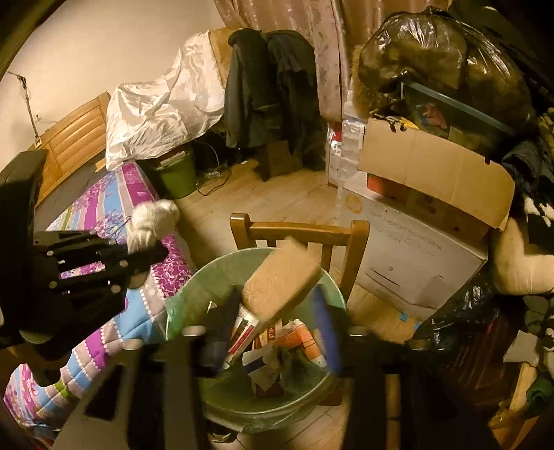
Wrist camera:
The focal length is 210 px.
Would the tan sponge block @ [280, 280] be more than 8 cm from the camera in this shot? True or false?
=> True.
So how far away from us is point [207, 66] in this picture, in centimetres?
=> Looks like 110.9 cm.
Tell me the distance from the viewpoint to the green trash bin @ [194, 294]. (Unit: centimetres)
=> I'd say 31.3 cm.
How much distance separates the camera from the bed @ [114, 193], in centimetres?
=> It's about 64.2 cm away.
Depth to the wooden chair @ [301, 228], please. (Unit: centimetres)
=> It's 37.8 cm away.
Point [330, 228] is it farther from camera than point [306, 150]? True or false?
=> False.
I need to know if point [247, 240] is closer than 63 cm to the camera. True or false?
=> True.
